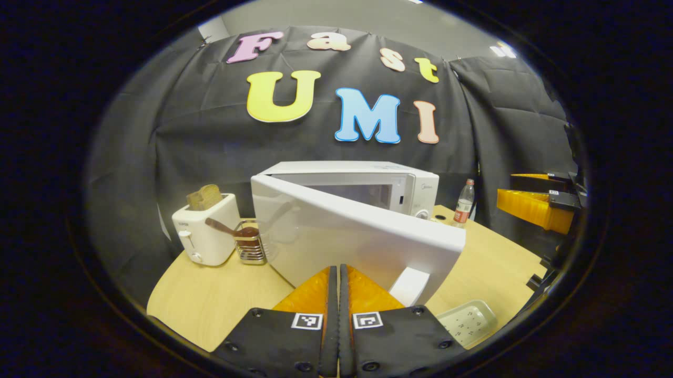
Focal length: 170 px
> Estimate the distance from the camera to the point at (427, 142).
That's 87.7 cm.
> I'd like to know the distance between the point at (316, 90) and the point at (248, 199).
~67.5 cm
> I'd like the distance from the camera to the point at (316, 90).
Somewhere near 66.2 cm.
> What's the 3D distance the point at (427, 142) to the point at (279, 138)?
About 83.5 cm apart.
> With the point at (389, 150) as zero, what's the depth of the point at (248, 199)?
Estimated -16.2 cm.
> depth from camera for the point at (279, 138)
I'd say 69.1 cm.
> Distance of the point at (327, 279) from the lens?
That's 11.9 cm.
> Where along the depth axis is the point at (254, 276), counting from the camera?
The camera is 35.6 cm from the point at (254, 276).
